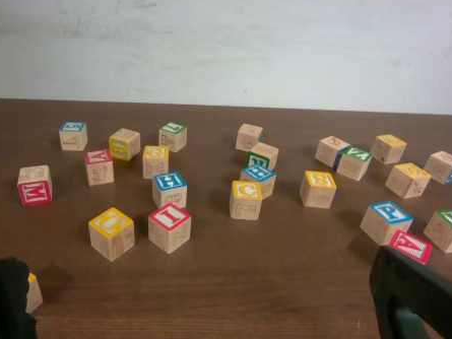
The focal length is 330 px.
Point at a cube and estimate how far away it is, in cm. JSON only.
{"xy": [111, 225], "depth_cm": 30.1}
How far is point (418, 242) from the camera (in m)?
0.304
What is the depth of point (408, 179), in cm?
40.0
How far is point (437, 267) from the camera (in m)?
0.317
